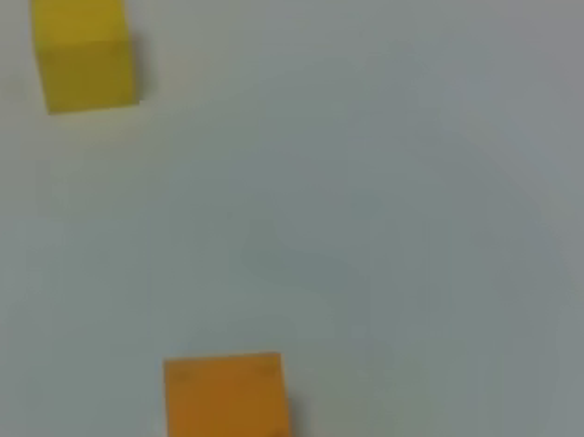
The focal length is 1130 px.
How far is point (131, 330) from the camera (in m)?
0.426
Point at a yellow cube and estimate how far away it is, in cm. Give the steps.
Position in the image: (82, 43)
Edges: (34, 51), (130, 39)
Apparent size = sqrt((130 - 34)^2 + (51 - 39)^2) = 97 px
Real size ≈ 4.0 cm
Distance = focal length * real size / apparent size = 1130 * 4.0 / 97 = 46.6 cm
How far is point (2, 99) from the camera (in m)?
0.502
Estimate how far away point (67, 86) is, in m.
0.485
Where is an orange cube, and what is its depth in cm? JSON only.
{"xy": [225, 434], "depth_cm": 35.8}
